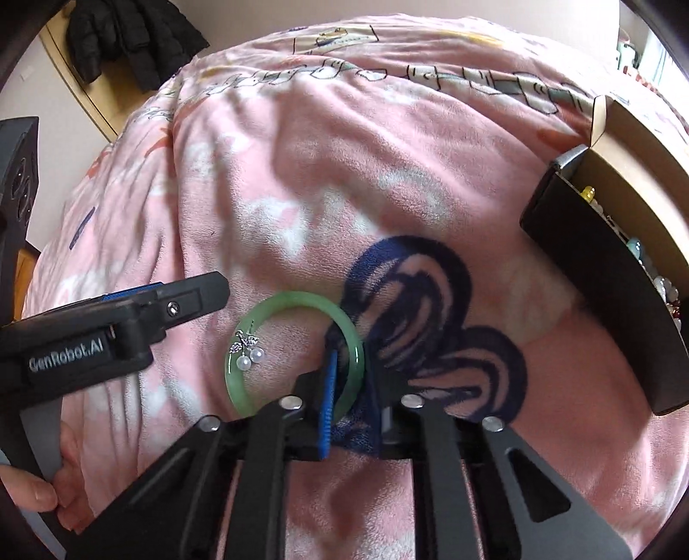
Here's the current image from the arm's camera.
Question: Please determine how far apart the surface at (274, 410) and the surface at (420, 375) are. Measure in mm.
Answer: 68

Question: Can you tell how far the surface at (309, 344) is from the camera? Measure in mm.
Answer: 123

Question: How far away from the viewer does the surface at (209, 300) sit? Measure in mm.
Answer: 110

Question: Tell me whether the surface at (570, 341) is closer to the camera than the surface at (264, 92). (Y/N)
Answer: Y.

